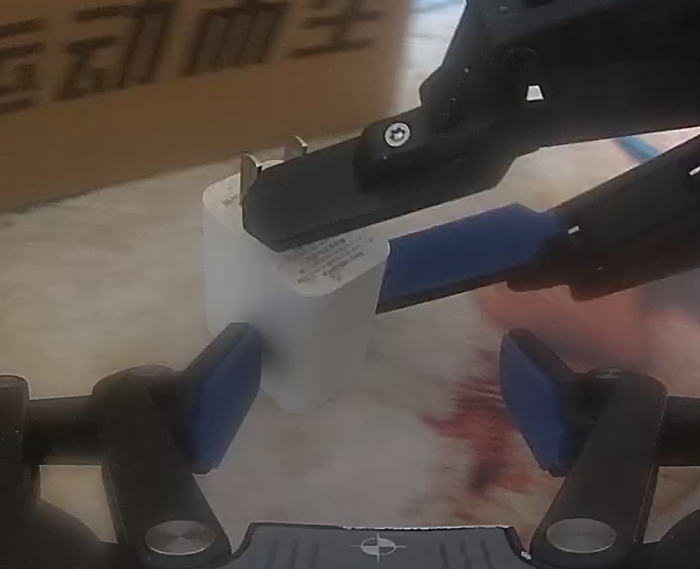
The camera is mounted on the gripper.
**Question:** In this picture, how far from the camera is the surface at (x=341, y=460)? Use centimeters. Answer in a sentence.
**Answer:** In camera coordinates, the surface at (x=341, y=460) has a depth of 16.2 cm.

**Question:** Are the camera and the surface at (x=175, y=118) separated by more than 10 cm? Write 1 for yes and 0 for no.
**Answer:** 1

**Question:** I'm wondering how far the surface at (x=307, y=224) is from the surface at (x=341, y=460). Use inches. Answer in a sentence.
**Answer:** A straight line from the surface at (x=341, y=460) to the surface at (x=307, y=224) would be 2.6 in long.

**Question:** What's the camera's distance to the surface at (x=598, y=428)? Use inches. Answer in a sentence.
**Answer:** The surface at (x=598, y=428) is at a depth of 3.4 in.

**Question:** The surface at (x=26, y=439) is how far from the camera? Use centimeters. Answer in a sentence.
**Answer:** From where the picture was taken, the surface at (x=26, y=439) is about 8.3 cm away.

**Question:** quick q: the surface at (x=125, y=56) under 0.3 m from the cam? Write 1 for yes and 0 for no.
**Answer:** 1

